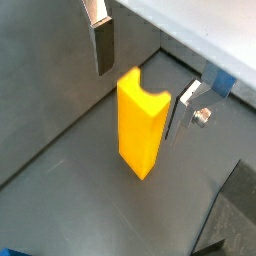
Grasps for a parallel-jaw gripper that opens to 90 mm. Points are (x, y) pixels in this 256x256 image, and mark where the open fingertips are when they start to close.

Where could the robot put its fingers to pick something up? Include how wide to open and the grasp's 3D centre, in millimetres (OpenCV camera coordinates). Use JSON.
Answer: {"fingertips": [[115, 138], [154, 92]], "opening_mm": 70, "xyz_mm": [13, -13, 177]}

